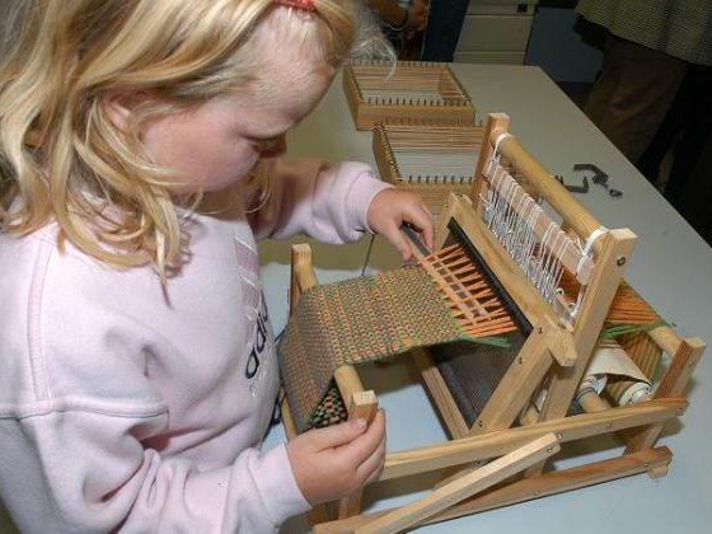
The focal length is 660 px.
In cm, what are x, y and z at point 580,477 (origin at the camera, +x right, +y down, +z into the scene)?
(29, 27, 86)

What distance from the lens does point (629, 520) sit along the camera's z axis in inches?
33.3

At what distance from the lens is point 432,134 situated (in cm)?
144

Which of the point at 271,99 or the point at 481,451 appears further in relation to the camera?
the point at 481,451

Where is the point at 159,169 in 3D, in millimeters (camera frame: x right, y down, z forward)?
(-177, -88, 598)

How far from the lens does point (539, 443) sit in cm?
77

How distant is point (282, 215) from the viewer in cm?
109

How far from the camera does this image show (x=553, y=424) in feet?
2.60

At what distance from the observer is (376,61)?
168 centimetres

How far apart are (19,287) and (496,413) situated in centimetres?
53

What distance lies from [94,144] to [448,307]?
0.44 m

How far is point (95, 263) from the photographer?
0.61 meters

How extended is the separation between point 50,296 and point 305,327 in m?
0.35

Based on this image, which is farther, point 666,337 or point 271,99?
point 666,337

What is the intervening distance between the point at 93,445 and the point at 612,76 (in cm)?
263

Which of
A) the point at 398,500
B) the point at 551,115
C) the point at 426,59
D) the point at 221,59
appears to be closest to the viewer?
the point at 221,59

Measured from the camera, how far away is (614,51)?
263cm

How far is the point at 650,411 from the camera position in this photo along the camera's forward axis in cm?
84

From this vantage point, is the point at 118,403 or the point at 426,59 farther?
the point at 426,59

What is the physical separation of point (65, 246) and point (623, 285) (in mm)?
687

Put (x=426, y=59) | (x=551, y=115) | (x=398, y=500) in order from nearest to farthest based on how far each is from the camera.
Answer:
(x=398, y=500), (x=551, y=115), (x=426, y=59)

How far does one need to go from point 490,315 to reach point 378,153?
0.68 meters

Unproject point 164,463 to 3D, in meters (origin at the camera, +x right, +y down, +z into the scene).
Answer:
(-0.20, 0.21, 0.69)
